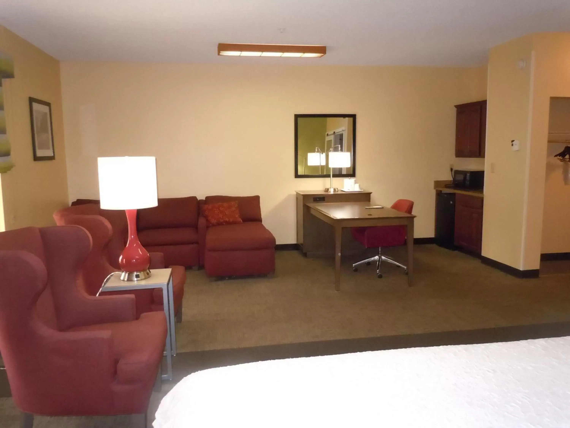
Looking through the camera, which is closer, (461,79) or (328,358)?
(328,358)

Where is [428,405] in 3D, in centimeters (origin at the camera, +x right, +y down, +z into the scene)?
(45, 60, 136)

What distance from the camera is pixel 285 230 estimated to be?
6.45 metres

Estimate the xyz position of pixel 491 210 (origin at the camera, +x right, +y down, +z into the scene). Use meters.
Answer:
(2.53, -0.04, 5.34)

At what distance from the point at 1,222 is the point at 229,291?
87.6 inches

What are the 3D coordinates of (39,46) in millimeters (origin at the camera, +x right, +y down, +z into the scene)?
(-2786, -1891, 4938)

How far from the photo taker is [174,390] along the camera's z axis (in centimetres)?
156

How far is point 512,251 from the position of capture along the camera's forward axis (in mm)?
4984

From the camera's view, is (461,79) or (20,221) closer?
(20,221)

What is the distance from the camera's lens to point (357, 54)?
554 centimetres

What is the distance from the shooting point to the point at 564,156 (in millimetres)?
5383

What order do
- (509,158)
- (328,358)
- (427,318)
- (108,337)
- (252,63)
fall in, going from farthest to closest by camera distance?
(252,63) > (509,158) > (427,318) > (108,337) > (328,358)

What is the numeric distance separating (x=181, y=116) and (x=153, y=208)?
136cm

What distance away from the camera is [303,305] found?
4191 mm

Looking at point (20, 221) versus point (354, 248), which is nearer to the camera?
point (20, 221)

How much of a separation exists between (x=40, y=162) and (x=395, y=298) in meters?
4.16

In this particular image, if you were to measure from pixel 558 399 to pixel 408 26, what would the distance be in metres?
3.83

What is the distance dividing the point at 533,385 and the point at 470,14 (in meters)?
3.54

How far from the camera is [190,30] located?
4340 millimetres

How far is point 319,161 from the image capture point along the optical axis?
636 centimetres

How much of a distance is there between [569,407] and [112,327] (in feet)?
7.19

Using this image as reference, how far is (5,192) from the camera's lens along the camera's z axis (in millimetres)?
4004

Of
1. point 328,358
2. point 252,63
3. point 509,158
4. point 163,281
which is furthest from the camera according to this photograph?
point 252,63
